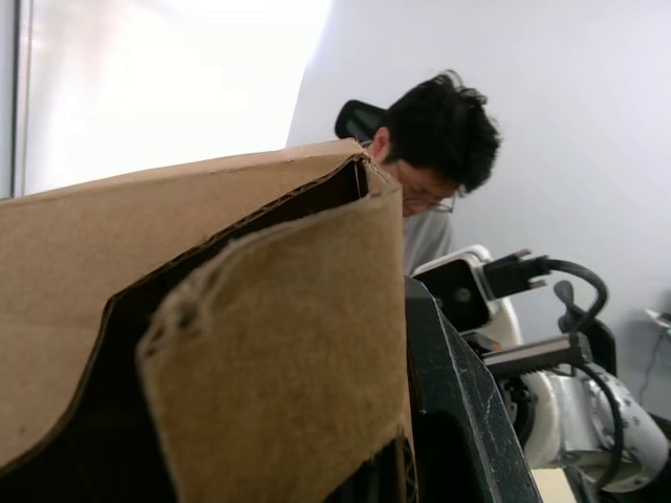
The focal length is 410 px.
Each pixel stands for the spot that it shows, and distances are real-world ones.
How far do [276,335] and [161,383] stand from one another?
0.01 meters

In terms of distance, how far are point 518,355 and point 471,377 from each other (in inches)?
6.07

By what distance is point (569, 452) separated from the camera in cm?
23.7

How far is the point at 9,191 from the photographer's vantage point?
0.91m

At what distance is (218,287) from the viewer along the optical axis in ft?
0.16

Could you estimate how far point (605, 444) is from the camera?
0.841ft

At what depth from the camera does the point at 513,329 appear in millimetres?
228

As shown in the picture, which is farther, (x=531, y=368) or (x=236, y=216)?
(x=531, y=368)

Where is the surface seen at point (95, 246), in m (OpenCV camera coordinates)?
(-0.033, 0.000, 0.056)

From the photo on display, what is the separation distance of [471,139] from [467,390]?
0.78 metres

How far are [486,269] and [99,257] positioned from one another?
8.05 inches

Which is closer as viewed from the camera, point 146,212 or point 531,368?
point 146,212

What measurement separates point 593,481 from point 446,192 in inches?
24.63

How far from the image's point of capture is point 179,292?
50 mm

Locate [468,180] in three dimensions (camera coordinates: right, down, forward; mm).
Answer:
(256, -136, 804)

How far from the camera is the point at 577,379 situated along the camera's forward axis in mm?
268

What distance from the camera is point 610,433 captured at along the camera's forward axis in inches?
10.35

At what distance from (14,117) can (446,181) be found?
935mm

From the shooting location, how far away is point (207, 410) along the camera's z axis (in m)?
0.05

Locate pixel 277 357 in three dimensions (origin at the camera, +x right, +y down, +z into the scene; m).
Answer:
(-0.008, 0.014, 0.053)
